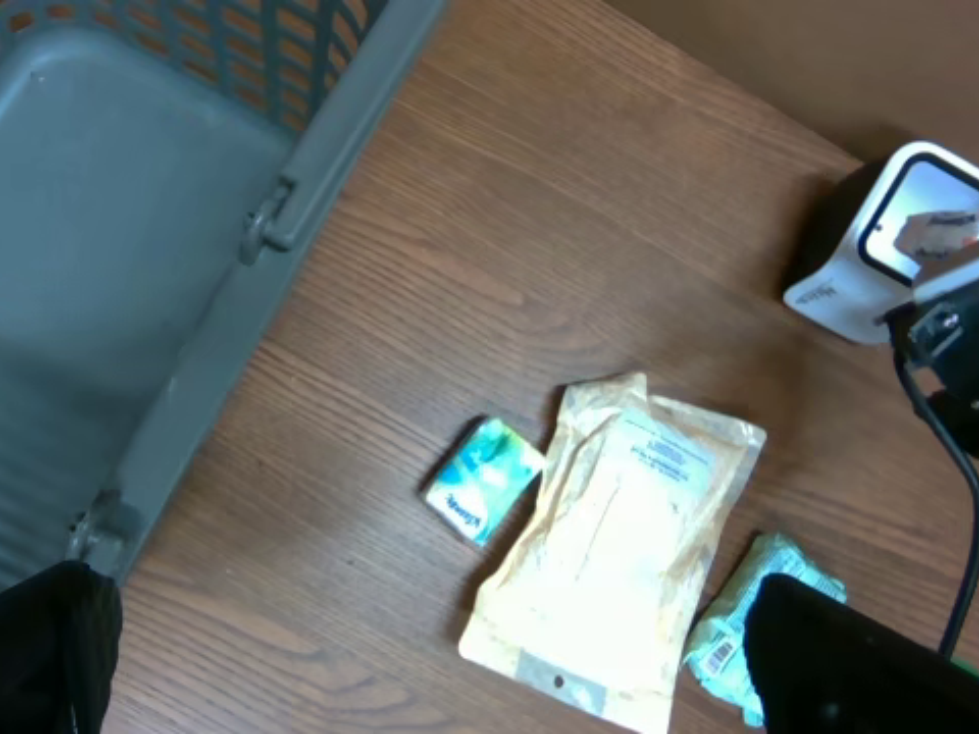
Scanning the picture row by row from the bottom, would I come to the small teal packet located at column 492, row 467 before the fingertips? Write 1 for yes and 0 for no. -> 0
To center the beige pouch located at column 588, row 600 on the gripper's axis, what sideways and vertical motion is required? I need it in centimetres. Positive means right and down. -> [10.8, 25.7]
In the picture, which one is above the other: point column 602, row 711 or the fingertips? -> the fingertips
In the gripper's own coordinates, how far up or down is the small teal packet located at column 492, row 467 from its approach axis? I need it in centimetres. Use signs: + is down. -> 18.0
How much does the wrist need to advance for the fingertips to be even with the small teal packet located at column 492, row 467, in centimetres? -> 29.6
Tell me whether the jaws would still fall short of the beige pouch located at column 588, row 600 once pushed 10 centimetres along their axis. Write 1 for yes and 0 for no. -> 1
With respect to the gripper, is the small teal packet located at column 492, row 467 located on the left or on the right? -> right
